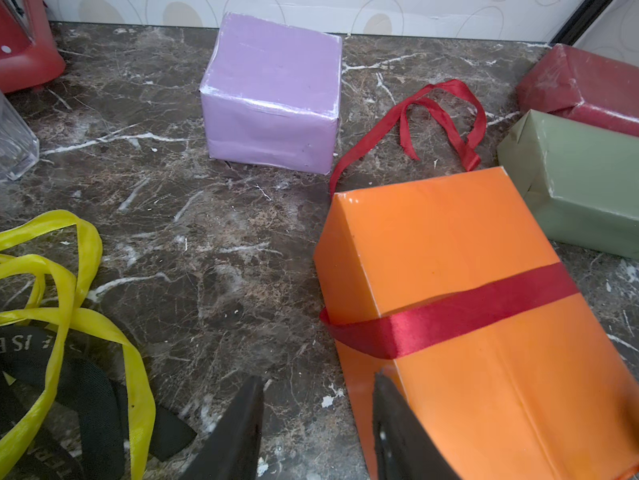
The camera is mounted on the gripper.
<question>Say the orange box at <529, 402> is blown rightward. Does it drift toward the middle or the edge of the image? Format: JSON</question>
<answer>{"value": "the edge"}</answer>
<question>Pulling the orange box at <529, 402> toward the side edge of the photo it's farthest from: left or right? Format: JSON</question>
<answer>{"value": "left"}</answer>
